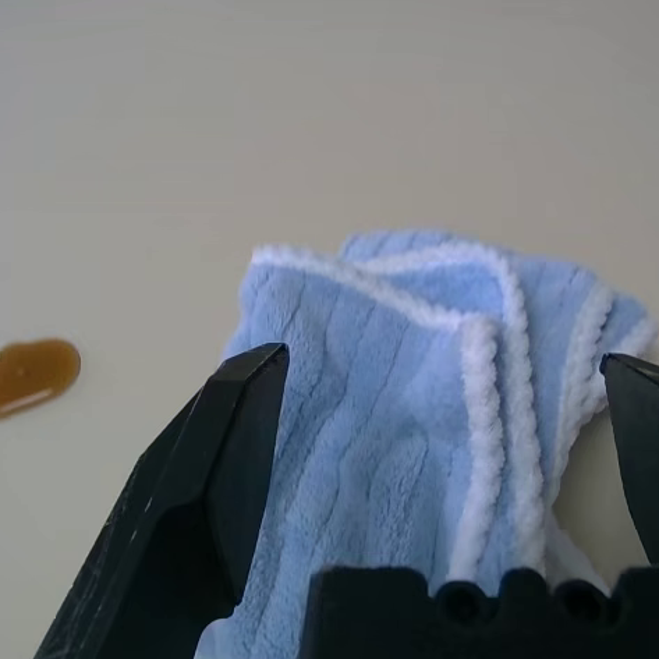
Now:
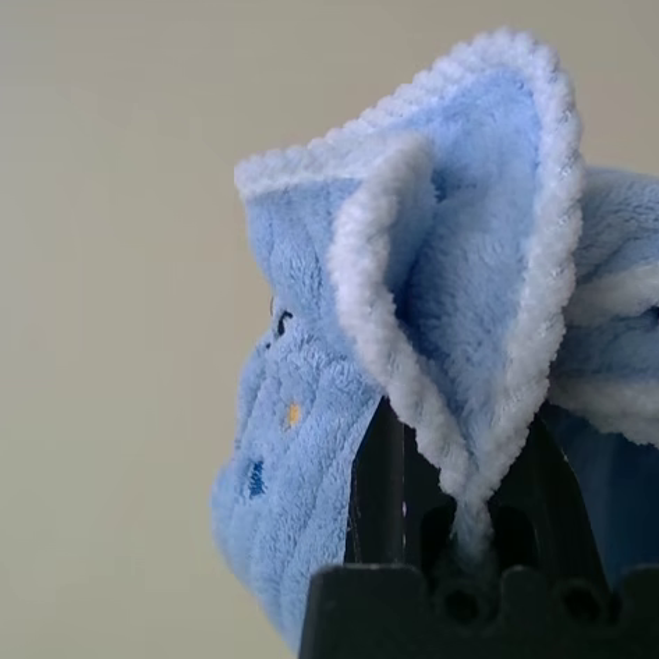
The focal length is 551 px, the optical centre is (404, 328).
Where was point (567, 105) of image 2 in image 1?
moved
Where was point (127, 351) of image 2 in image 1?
out of view
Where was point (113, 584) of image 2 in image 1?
out of view
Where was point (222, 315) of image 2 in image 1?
[28, 231]
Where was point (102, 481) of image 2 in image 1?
out of view
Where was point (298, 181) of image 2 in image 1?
moved
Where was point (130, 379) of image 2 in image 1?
out of view
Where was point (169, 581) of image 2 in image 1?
out of view
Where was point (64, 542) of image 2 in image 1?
out of view
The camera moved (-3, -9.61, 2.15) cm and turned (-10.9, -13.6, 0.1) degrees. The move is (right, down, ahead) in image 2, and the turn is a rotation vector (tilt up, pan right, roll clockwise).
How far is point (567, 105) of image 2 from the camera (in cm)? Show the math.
Same point in image 1: it moved, so can't triangulate
Depth ≈ 8.9 cm
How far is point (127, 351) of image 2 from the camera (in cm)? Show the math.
Same point in image 1: out of view, so can't triangulate
Depth ≈ 28.3 cm
